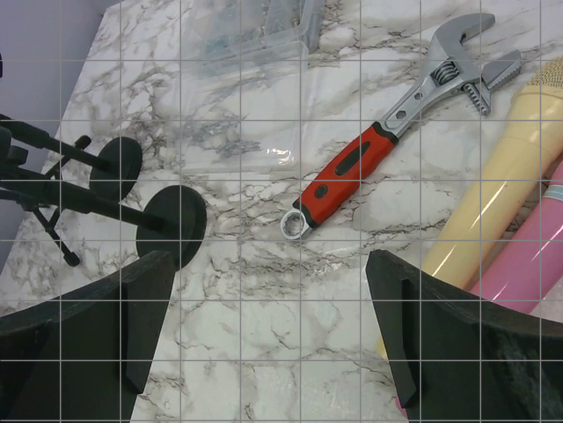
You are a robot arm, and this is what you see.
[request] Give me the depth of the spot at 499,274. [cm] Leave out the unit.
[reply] 21.3
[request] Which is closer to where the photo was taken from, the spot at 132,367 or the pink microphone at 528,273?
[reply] spot at 132,367
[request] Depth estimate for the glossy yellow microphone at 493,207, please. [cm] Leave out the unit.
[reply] 22.2
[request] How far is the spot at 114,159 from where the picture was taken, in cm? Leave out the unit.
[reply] 51.8
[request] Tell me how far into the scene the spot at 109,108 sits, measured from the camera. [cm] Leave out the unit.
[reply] 60.9
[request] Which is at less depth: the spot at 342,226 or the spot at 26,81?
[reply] spot at 342,226
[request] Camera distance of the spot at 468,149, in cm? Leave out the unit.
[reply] 27.3
